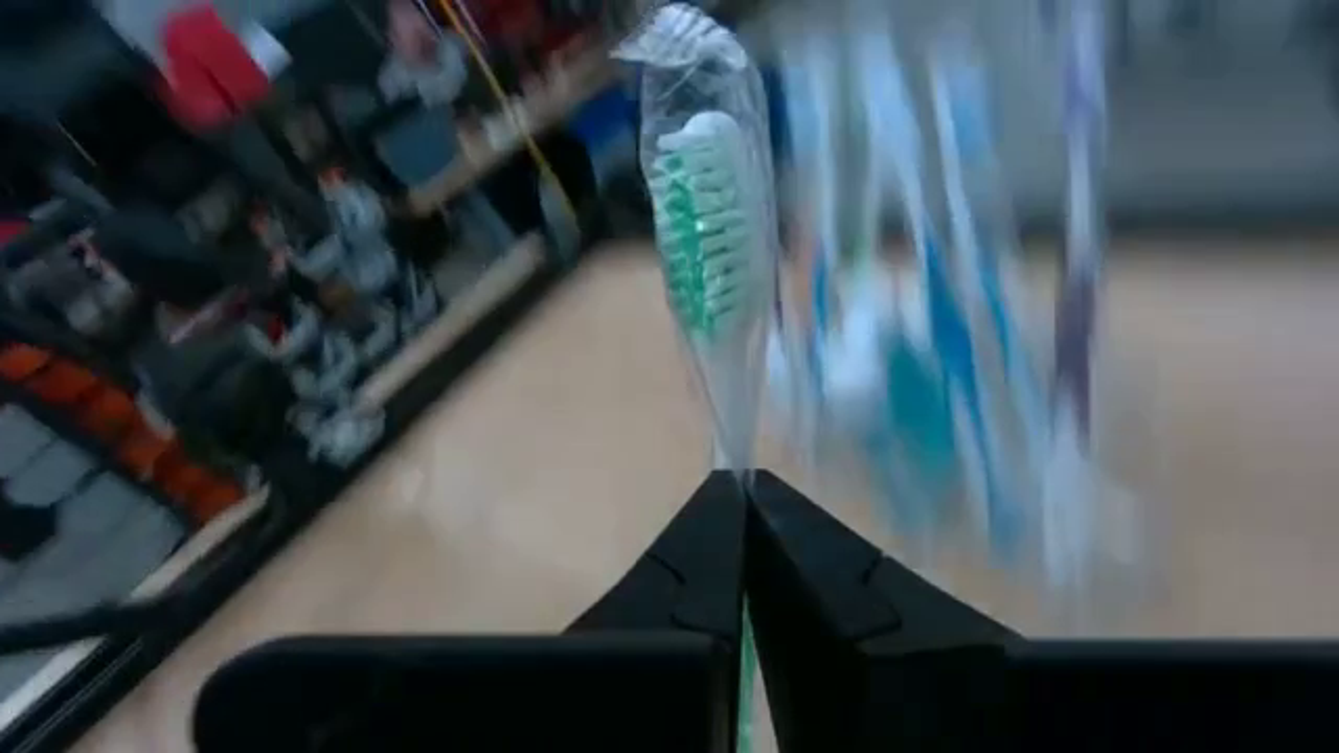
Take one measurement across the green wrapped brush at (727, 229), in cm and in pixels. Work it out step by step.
Actual span ≈ 2.0 cm
Edges: (658, 245), (777, 218)
Apparent span = √((777 - 658)² + (245 - 218)²) = 122 px
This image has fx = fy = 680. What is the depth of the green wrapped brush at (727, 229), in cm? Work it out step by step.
Depth = focal length · actual span / apparent span = 680 · 2.0 / 122 = 11.1 cm
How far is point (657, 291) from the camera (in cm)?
60.9
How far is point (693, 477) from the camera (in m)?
0.397
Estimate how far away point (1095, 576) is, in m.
0.247
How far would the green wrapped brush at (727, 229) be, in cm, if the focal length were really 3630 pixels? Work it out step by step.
Depth = focal length · actual span / apparent span = 3630 · 2.0 / 122 = 59.5 cm
